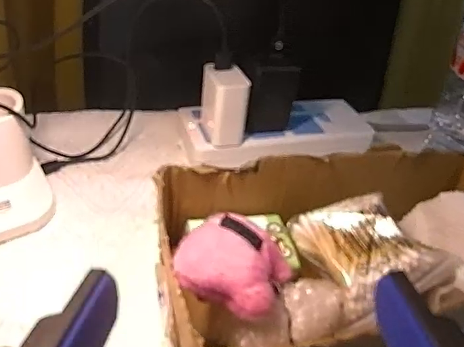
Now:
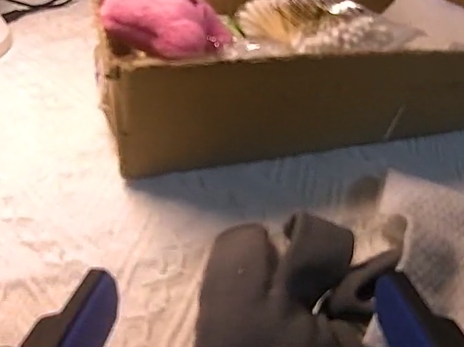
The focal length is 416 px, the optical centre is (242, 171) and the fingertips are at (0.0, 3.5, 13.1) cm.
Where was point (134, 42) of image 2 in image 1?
[209, 300]
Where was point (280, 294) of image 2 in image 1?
out of view
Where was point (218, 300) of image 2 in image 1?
out of view
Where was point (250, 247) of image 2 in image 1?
out of view
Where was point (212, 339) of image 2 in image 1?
out of view
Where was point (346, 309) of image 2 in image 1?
out of view
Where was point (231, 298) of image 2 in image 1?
out of view
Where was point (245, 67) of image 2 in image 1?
out of view
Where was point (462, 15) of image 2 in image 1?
out of view
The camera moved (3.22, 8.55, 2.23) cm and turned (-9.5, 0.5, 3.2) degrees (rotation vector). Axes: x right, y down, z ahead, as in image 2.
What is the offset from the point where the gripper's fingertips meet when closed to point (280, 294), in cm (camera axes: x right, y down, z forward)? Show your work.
Match in image 1: out of view, so can't triangulate
Depth by eye ≈ 12.6 cm
Right of the camera ≈ 1.2 cm
Down from the camera ≈ 3.9 cm
From the fingertips = (right, down, depth) − fingertips = (1.2, 3.9, 12.6) − (0.0, 3.5, 13.1) = (1.2, 0.4, -0.5) cm
Would closing now pinch that exact spot? yes
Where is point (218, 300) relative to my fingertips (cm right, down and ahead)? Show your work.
Match in image 1: out of view, so can't triangulate
Depth by eye ≈ 12.2 cm
Right of the camera ≈ -0.7 cm
Down from the camera ≈ 4.0 cm
From the fingertips = (right, down, depth) − fingertips = (-0.7, 4.0, 12.2) − (0.0, 3.5, 13.1) = (-0.7, 0.5, -0.9) cm
Would closing now pinch that exact spot? yes
